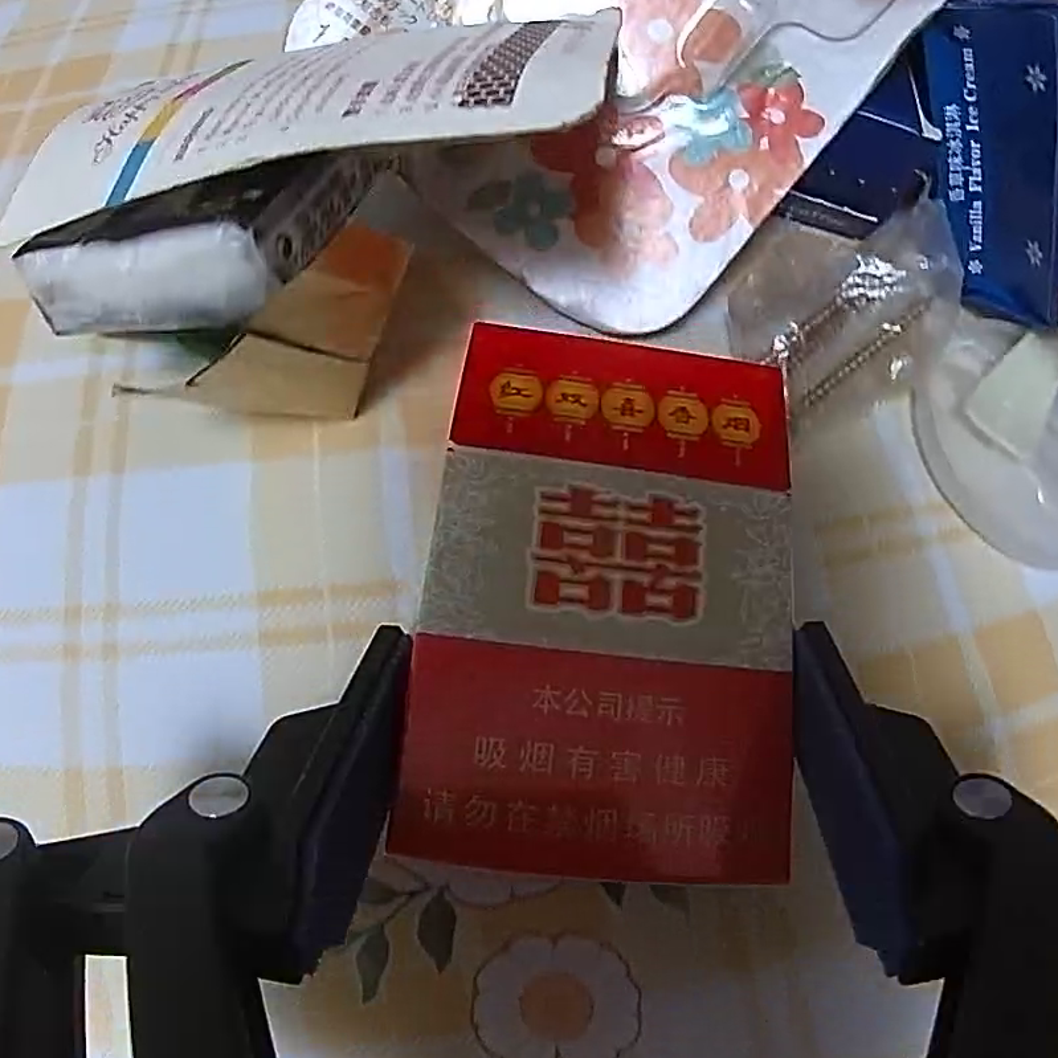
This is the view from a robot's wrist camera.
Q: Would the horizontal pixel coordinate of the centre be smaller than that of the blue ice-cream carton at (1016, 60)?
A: yes
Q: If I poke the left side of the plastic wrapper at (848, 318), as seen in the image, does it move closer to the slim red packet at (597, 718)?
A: no
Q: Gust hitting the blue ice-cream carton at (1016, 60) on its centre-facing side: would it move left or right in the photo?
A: right
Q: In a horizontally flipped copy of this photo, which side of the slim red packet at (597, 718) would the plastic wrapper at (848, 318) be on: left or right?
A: left
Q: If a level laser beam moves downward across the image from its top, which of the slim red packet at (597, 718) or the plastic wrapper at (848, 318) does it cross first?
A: the plastic wrapper
